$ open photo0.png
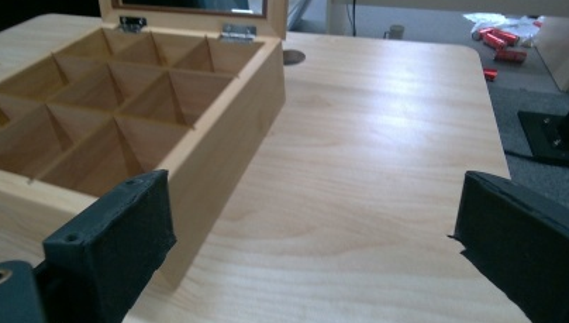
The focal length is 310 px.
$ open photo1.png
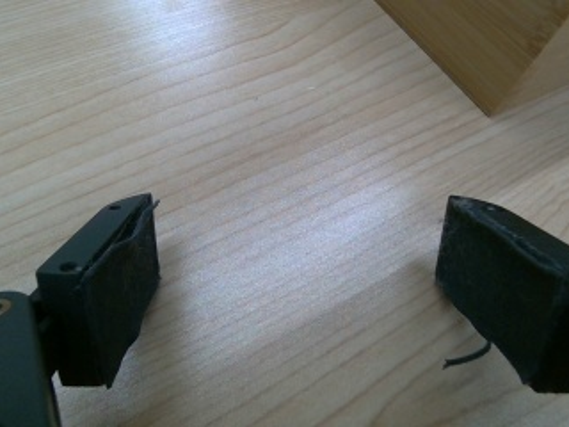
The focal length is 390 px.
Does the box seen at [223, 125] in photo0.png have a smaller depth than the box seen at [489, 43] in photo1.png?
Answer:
No
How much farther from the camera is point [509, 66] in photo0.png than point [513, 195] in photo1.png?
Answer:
151 cm
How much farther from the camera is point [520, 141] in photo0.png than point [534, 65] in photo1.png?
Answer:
109 cm
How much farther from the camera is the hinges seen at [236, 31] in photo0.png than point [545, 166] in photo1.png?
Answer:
19 cm
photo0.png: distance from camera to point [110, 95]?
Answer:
30 cm
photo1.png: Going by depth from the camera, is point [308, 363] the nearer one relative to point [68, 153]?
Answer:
Yes
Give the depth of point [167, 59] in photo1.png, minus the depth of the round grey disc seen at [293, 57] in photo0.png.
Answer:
-29 cm
